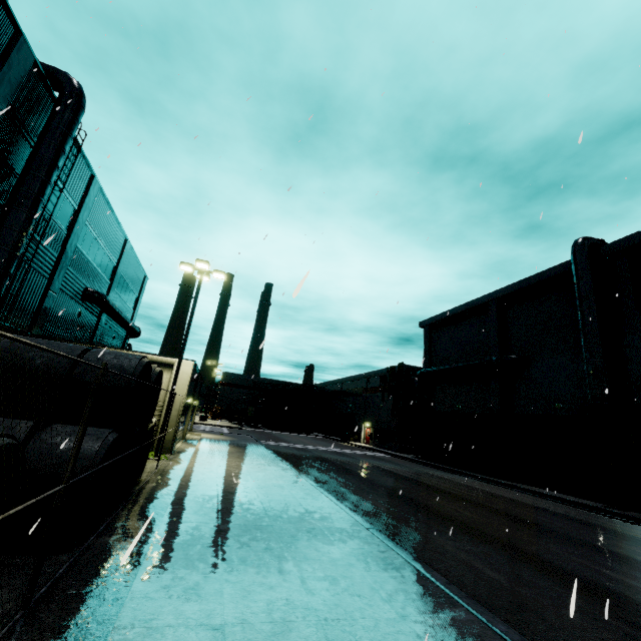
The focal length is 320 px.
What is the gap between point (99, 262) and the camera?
2323 cm

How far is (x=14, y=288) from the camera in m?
14.8

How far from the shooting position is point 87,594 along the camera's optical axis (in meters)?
4.48

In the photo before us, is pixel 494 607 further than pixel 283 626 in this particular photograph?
Yes

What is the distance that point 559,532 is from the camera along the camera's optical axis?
1176cm

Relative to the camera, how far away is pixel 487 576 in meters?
7.09

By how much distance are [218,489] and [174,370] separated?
367 inches

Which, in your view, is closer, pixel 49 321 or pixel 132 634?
pixel 132 634

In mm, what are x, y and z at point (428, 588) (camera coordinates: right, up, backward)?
(1879, -4676, -5594)

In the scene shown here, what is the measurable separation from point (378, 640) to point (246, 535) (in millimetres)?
3750

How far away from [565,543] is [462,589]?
22.6 feet

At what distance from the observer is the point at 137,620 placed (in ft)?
12.6

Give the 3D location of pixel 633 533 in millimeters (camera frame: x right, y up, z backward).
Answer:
(12833, -8726, -13141)

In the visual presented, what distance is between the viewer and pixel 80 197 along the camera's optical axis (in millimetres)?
18703

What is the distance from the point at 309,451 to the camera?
29.8 meters

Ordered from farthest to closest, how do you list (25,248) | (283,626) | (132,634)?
(25,248) > (283,626) > (132,634)

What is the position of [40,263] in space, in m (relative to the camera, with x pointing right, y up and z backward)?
(-14.26, 2.88, -16.33)

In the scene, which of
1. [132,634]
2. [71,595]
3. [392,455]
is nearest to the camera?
[132,634]

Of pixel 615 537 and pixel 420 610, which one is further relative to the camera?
pixel 615 537

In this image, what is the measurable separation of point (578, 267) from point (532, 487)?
49.5ft

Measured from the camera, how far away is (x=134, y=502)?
28.3ft

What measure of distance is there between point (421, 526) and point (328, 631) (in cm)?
738

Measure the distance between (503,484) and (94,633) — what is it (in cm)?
2527
